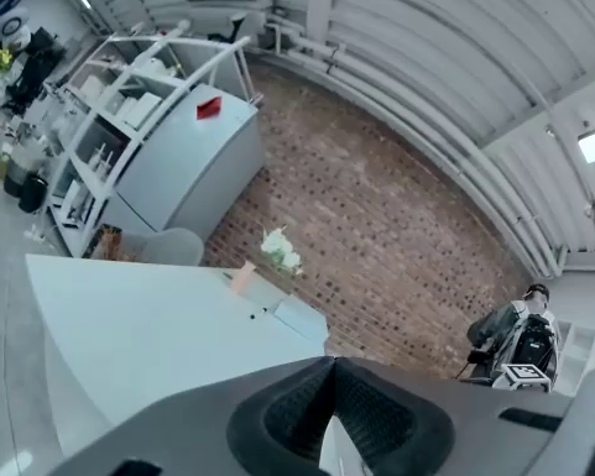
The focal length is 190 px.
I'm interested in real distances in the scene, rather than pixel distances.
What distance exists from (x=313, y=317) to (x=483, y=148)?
2030 millimetres

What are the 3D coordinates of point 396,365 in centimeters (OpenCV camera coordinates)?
(86.8, 115.5, 130.0)

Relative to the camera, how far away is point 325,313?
4.621 ft

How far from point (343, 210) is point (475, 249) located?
148.8 cm

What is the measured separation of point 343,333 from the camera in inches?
54.20

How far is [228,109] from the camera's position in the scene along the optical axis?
0.999m

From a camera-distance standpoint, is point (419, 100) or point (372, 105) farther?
point (372, 105)

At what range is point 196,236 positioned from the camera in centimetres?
94.7

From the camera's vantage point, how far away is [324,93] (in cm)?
169.9

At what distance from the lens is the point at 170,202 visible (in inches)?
37.31

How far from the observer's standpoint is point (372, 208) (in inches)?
59.62

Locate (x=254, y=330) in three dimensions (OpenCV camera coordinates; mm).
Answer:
(-140, 278, 533)

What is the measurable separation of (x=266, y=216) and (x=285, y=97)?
1.248m

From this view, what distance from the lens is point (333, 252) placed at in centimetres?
147.7

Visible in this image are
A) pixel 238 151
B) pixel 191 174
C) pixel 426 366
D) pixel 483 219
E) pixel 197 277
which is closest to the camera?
pixel 197 277

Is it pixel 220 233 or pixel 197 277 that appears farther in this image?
pixel 220 233

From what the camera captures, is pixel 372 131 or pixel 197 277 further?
pixel 372 131

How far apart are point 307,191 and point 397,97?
120.0 centimetres

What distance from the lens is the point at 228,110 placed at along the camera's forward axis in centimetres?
99.8

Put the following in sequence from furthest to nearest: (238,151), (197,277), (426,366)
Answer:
1. (426,366)
2. (238,151)
3. (197,277)

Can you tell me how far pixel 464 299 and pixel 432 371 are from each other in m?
0.818

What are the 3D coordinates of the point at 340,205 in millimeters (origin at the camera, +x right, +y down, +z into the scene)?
(352, -273, 1528)

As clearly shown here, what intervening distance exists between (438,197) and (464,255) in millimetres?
654
